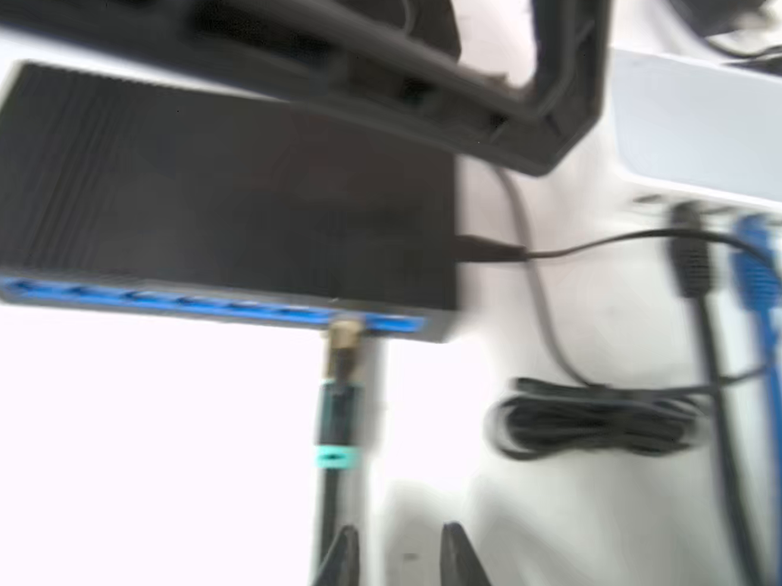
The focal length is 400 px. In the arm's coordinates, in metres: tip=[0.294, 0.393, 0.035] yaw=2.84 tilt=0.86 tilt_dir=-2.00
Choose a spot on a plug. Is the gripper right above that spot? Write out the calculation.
Plug: at (340, 395)
Spot straight below the gripper: (385, 531)
Error right in the picture ≈ -0.015 m
Error up in the picture ≈ 0.034 m
Picture right, in the arm's axes = (cos(yaw), sin(yaw)) = (cos(2.84), sin(2.84)) = (-0.955, 0.297)
Picture up, in the arm's axes = (-sin(yaw), cos(yaw)) = (-0.297, -0.955)
Move = error right × picture right + error up × picture up = -0.015 × (-0.955, 0.297) + 0.034 × (-0.297, -0.955) = (0.004, -0.037) m
Goal = tip + move = (0.294, 0.393) + (0.004, -0.037) = (0.298, 0.356) m
Distance to move = √(0.004² + (-0.037)²) = 0.037 m
Lined up (within 0.02 m)? 0.037 ≥ 0.02, so no
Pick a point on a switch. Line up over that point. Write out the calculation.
Switch: at (204, 210)
Spot straight below the gripper: (385, 531)
Error right in the picture ≈ -0.057 m
Error up in the picture ≈ 0.081 m
Picture right, in the arm's axes = (cos(yaw), sin(yaw)) = (cos(2.84), sin(2.84)) = (-0.955, 0.297)
Picture up, in the arm's axes = (-sin(yaw), cos(yaw)) = (-0.297, -0.955)
Move = error right × picture right + error up × picture up = -0.057 × (-0.955, 0.297) + 0.081 × (-0.297, -0.955) = (0.030, -0.094) m
Goal = tip + move = (0.294, 0.393) + (0.030, -0.094) = (0.324, 0.299) m
Distance to move = √(0.030² + (-0.094)²) = 0.099 m
Lined up before moving (within 0.02 m)? 0.099 ≥ 0.02, so no
